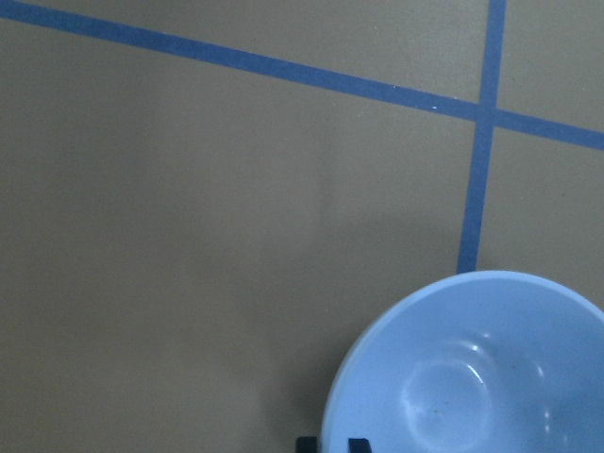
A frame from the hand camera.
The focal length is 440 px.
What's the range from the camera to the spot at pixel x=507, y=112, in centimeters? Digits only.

23.5

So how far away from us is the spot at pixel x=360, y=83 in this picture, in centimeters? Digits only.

22.8

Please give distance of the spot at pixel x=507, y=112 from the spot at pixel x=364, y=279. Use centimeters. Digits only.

12.0

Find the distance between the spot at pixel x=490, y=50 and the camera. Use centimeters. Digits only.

23.8

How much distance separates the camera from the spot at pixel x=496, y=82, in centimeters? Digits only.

23.7

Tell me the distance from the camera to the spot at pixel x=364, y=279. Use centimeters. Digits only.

21.7

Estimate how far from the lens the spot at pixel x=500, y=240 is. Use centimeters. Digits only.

22.7

